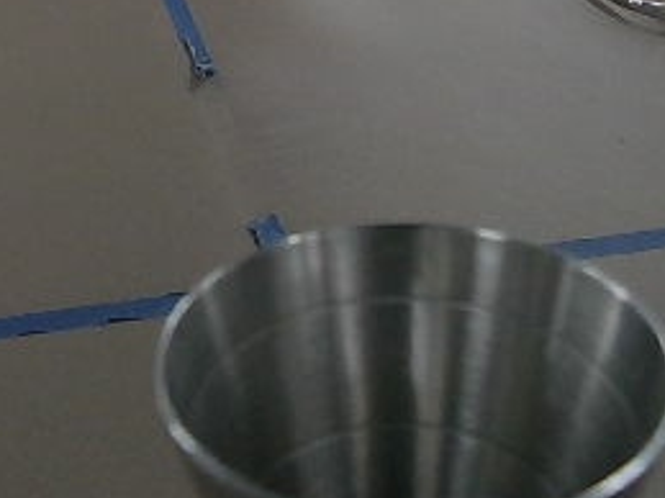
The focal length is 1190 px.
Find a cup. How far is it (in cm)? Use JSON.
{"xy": [417, 440], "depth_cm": 21.3}
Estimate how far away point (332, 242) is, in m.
0.216
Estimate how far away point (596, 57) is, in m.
0.495
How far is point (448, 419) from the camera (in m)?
0.212
